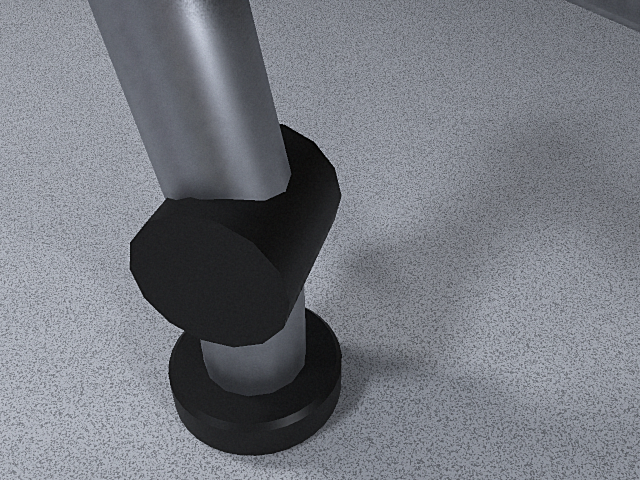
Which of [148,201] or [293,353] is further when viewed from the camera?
[148,201]

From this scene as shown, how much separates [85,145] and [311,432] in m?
0.490

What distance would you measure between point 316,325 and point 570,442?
19.8 centimetres

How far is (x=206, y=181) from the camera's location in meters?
0.323

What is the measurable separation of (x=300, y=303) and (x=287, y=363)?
1.81 inches

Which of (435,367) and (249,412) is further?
(435,367)

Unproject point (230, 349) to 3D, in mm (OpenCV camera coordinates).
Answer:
(-57, 70, 403)

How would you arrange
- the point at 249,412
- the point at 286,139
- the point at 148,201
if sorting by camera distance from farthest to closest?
the point at 148,201
the point at 249,412
the point at 286,139

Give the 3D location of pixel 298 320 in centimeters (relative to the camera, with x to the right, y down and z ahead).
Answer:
(-1.4, 5.3, 41.4)

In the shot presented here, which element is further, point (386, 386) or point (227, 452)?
point (386, 386)

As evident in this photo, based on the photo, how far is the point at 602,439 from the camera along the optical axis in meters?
0.443

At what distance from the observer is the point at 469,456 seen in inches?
17.03

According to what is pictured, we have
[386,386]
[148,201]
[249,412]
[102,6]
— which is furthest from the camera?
[148,201]

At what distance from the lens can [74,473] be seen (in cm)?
42.3

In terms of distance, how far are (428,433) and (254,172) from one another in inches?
9.34

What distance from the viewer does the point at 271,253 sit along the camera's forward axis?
0.324 meters

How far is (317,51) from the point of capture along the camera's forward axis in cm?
97.9

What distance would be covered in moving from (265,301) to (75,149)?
50.7 centimetres

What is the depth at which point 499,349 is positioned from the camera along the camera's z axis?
50.7 cm

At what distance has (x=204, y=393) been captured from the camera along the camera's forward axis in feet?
1.414

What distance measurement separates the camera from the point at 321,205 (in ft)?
1.244

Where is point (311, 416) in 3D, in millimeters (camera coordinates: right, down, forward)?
(-6, 120, 426)

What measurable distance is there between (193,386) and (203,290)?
115mm
